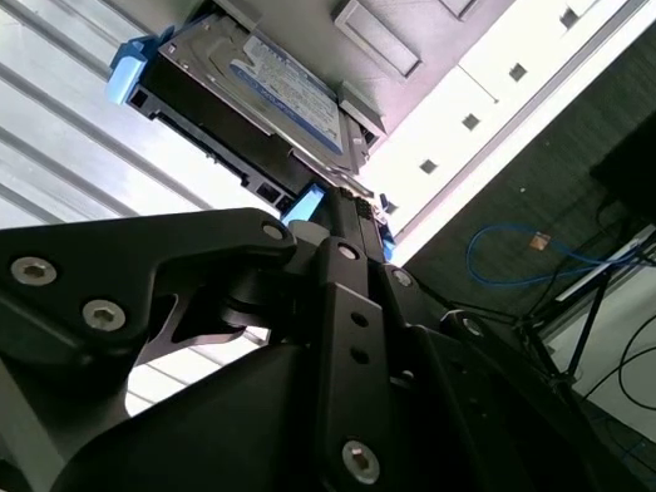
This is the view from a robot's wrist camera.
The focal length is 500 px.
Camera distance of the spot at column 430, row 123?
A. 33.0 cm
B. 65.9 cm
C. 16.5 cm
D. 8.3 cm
A.
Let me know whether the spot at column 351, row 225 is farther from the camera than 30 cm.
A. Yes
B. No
B.
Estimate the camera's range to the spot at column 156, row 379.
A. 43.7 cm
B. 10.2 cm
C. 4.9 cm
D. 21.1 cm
A.
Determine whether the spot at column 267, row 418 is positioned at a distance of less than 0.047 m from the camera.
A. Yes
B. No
B.
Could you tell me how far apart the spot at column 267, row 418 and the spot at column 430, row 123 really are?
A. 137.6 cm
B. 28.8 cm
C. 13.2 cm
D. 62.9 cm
B.
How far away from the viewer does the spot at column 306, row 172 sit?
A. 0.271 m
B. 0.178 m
B.
